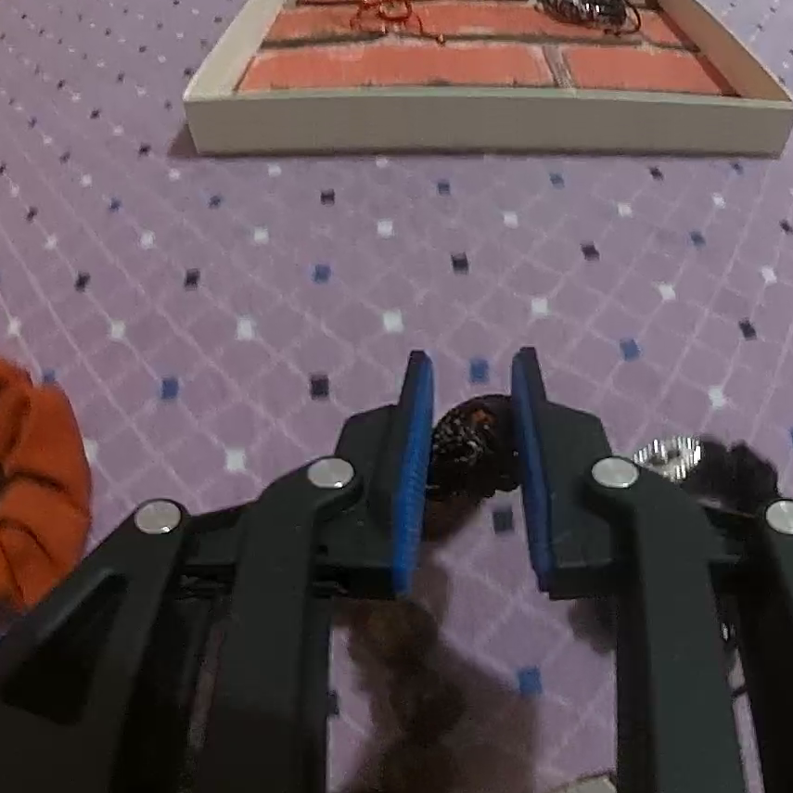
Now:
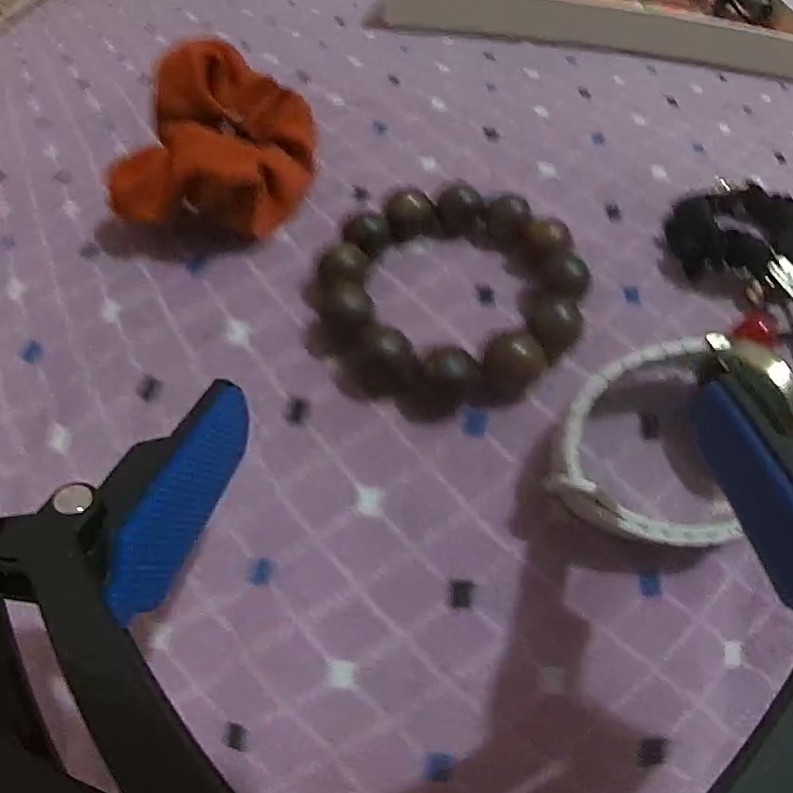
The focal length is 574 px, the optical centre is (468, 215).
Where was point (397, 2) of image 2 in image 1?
[203, 124]
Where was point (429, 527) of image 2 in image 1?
out of view
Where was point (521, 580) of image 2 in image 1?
out of view
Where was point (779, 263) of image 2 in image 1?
hidden
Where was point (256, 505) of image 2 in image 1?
out of view
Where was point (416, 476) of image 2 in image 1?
out of view
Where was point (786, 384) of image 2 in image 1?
out of view
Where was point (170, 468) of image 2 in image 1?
on the gripper
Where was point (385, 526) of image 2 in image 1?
out of view
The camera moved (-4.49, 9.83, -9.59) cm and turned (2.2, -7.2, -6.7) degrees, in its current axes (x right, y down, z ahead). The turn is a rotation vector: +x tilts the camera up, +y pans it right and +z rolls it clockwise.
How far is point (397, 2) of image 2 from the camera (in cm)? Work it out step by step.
Match in image 1: (203, 124)
Lens distortion: too large to triangulate
Depth by eye ≈ 38.0 cm
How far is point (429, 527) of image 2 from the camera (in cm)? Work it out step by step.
Match in image 1: out of view, so can't triangulate
Depth by eye ≈ 14.0 cm
